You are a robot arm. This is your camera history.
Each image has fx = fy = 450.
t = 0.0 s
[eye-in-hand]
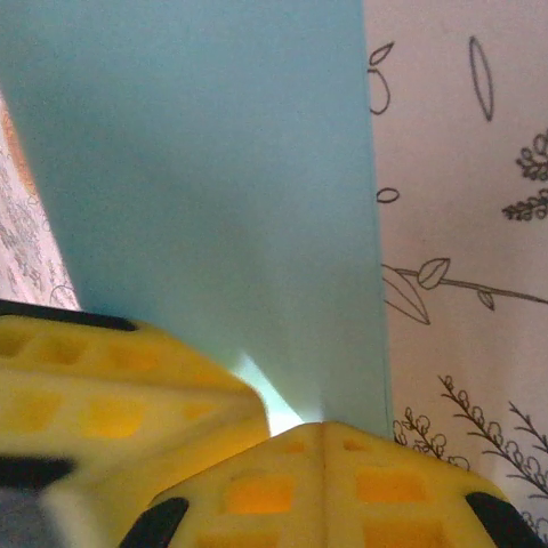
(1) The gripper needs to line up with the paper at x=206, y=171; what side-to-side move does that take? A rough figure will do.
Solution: 1 in left.
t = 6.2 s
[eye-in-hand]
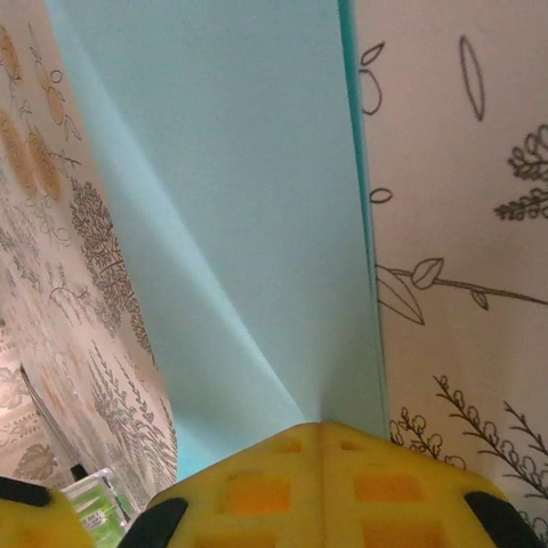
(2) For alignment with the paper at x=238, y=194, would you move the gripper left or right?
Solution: Left.
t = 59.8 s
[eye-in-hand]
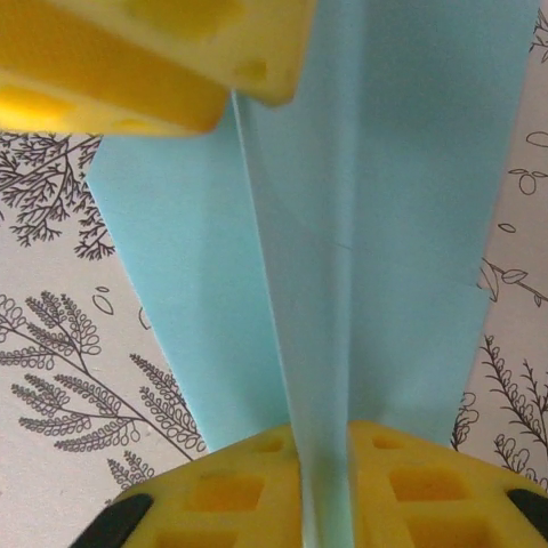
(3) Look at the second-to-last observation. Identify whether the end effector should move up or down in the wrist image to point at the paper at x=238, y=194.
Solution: Up.
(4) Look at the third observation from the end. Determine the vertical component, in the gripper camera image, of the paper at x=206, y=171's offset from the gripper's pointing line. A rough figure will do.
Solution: 2 in up.
